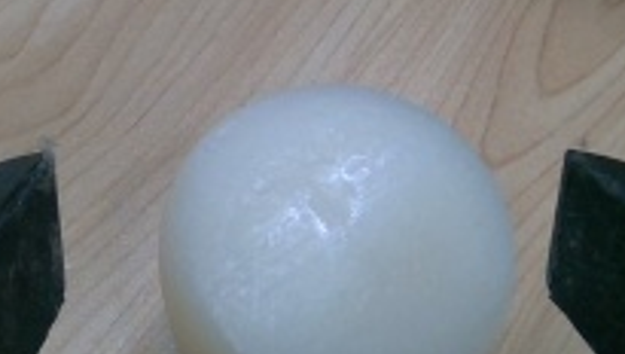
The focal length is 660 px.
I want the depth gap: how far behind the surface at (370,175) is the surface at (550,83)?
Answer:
Approx. 5.9 centimetres.
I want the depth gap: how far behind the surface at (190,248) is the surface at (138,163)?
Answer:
Approx. 4.4 centimetres.
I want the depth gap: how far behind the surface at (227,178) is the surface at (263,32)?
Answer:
Approx. 6.1 centimetres.
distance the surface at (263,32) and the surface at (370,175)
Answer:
Approx. 7.5 centimetres.
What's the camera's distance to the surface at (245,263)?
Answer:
Approx. 11.4 centimetres.
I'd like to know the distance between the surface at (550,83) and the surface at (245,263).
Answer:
Approx. 10.7 centimetres.
